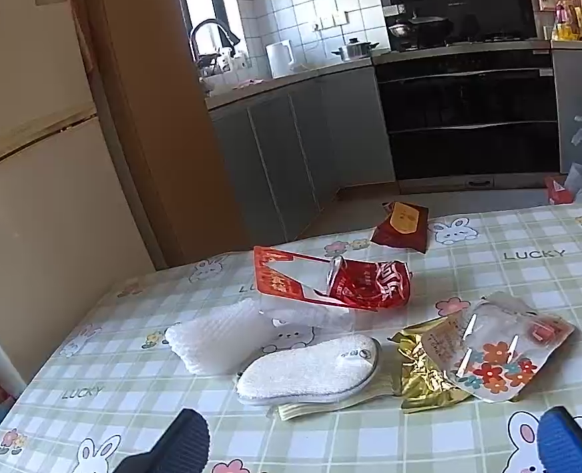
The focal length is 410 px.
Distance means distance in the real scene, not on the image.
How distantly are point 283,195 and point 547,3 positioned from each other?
190.8 cm

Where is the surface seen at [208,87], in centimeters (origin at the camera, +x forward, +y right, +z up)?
(224.1, -49.9, 86.2)

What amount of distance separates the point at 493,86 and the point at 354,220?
1.002 meters

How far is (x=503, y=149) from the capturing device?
1.916m

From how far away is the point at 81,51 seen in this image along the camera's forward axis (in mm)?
854

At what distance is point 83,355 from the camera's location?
644mm

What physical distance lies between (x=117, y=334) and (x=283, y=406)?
0.426m

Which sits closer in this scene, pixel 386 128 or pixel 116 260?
pixel 116 260

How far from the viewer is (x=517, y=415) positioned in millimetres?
292

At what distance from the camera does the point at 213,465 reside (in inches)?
13.82

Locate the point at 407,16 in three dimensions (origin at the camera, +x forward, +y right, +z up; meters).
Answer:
(2.180, 0.625, 1.366)

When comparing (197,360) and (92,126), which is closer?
(197,360)

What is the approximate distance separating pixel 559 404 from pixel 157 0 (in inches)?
49.97

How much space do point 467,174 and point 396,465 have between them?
2046 millimetres

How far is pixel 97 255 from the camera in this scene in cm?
90.1

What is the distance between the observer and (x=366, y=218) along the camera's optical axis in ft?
6.789

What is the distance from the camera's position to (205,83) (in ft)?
7.263

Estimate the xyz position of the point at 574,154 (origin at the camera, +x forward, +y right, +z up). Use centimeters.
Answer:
(168.6, 138.1, 47.2)

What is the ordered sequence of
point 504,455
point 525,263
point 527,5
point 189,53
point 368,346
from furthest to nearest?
point 527,5 > point 189,53 > point 525,263 > point 368,346 > point 504,455

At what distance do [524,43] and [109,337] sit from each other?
2.043 meters

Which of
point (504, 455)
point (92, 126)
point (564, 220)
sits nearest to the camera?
point (504, 455)

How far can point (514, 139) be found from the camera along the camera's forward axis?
6.110ft

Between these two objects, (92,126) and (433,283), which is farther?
(92,126)
